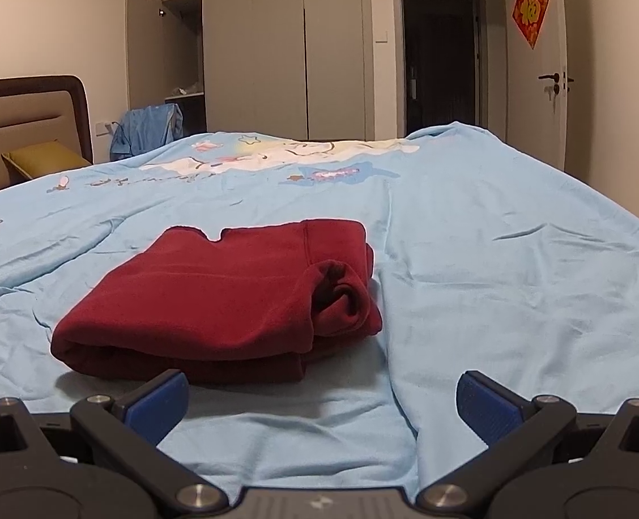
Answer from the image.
Which sits further from the lens, point (299, 131) or point (65, 12)? Tell me briefly.
Farther: point (299, 131)

Please estimate how far point (65, 12) lies from point (115, 218). (in millimetres) Tell me briefly.
Around 2442 mm, point to point.

How far does point (336, 468) lie from the point of view of this shot? (in millimetres) Tell me briefly.
It's about 207 mm away.

How far away does point (115, 218) sit from the point where this was shot? (in millimetres) Tell me briefly.
Looks like 680 mm.

